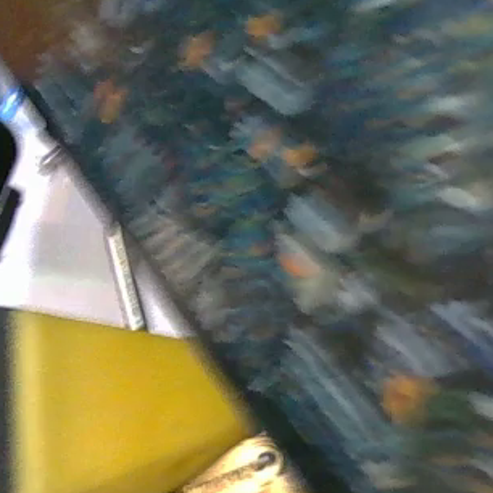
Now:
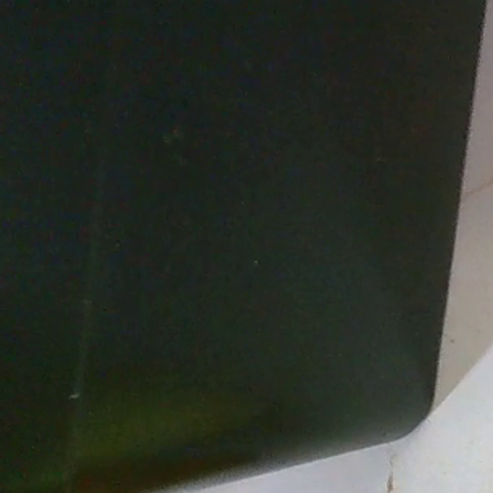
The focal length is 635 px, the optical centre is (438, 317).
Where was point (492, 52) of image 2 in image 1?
out of view
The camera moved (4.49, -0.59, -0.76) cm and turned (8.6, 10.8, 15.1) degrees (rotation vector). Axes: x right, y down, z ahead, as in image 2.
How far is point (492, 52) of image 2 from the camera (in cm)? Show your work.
Match in image 1: out of view, so can't triangulate
Depth by eye ~ 11.5 cm
